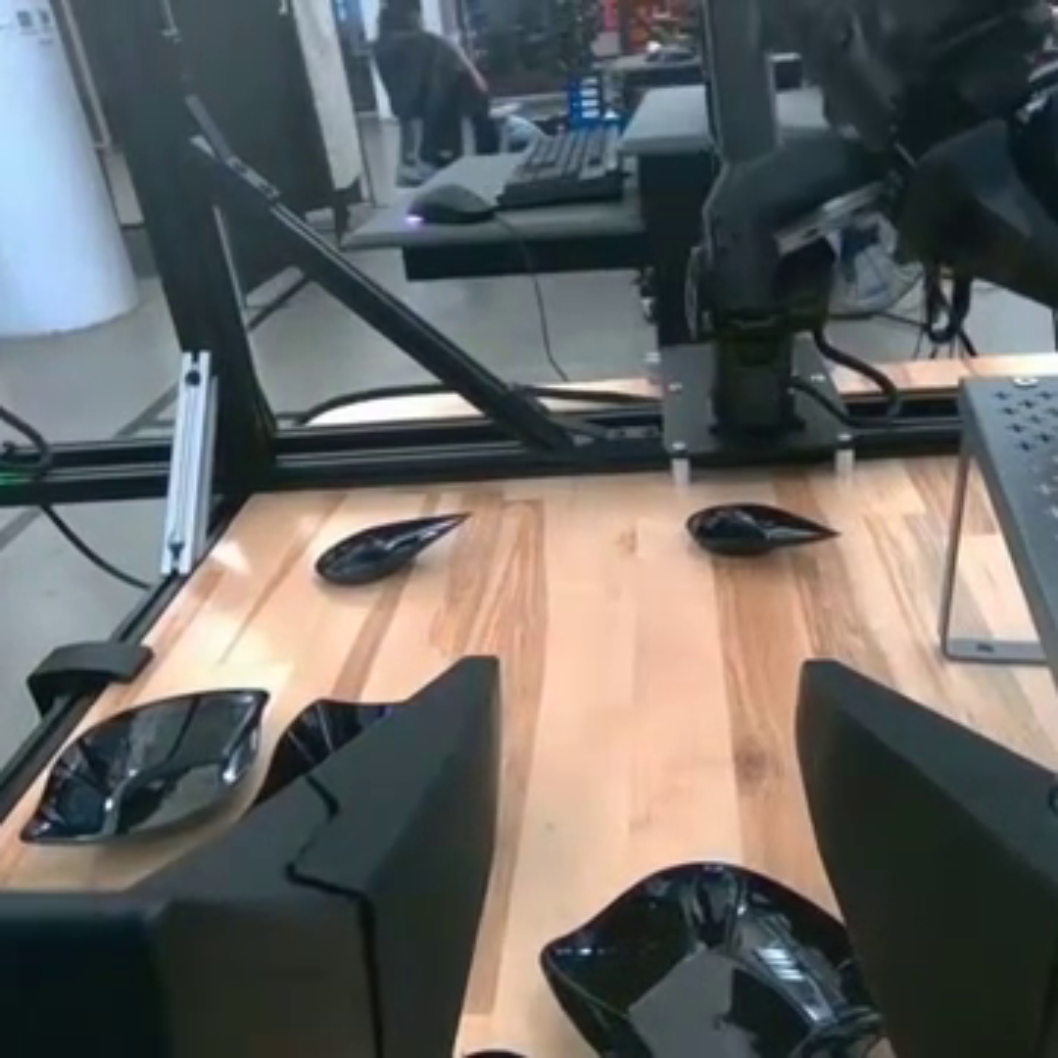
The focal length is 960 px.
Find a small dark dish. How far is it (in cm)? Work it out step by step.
Pixel: (151, 774)
Endpoints: (45, 792), (257, 745)
Size in the image = √((257 − 45)² + (792 − 745)²) = 217 px
Physical size ≈ 9.0 cm
Distance from the camera = focal length × physical size / size in the image = 960 × 9.0 / 217 = 39.8 cm
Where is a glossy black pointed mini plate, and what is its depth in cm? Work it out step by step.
Pixel: (371, 556)
Endpoints: (321, 576), (467, 514)
Size in the image = √((467 − 321)² + (576 − 514)²) = 159 px
Physical size ≈ 10.3 cm
Distance from the camera = focal length × physical size / size in the image = 960 × 10.3 / 159 = 62.2 cm
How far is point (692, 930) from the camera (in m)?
0.309
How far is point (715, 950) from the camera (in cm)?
30.2
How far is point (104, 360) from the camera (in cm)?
345.8
